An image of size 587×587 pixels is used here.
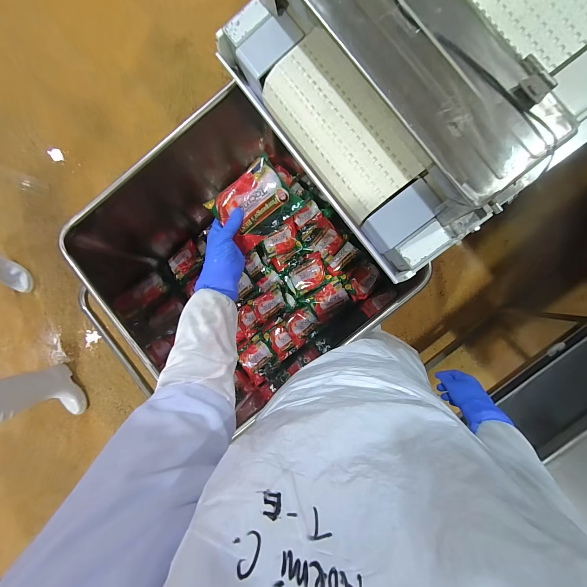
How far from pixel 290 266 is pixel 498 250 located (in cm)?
91.5

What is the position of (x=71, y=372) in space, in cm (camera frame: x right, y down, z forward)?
(-118.0, 42.0, 143.6)

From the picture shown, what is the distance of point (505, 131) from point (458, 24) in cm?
15.3

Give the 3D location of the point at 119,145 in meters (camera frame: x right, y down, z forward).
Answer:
(-0.919, -0.784, 1.428)

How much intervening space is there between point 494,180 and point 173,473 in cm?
46.9

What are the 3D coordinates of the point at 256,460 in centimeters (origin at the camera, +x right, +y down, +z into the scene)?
(-2.5, 11.3, 18.3)

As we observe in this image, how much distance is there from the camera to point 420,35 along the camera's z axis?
0.341m

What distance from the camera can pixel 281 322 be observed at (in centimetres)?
103.8

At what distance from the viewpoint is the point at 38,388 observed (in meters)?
1.301

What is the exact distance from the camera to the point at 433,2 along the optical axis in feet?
1.131

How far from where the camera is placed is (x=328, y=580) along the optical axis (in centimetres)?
12.6

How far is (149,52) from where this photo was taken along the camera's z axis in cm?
139.9

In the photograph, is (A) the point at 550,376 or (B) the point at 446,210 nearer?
(B) the point at 446,210

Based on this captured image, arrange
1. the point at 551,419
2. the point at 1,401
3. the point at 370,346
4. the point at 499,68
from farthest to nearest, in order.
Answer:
the point at 1,401 > the point at 551,419 > the point at 370,346 > the point at 499,68

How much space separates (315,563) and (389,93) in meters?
0.477

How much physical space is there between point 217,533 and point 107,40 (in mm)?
2164

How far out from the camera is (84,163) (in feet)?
4.727

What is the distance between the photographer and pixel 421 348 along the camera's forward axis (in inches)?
48.87

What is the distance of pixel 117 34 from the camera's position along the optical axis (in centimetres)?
143.0

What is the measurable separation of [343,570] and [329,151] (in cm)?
50.3

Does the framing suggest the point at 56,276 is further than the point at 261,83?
Yes

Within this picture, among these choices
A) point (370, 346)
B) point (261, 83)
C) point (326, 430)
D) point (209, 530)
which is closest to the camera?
point (209, 530)

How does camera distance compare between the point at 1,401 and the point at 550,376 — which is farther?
the point at 1,401
